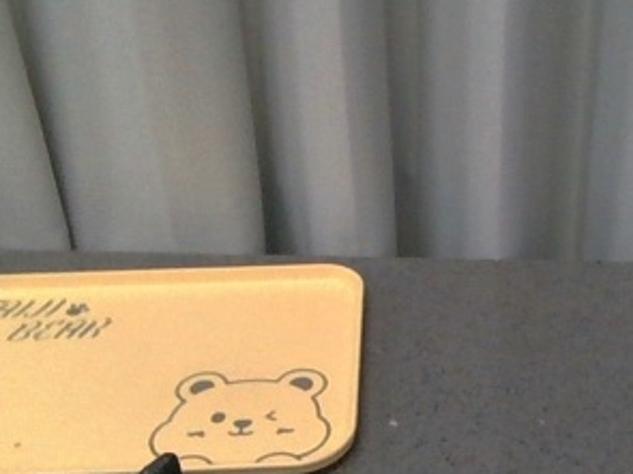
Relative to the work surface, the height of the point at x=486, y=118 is 4.6 inches.
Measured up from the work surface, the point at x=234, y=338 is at 0.0 inches.
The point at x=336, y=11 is 7.9 inches above the work surface.
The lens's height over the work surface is 13.2 inches.
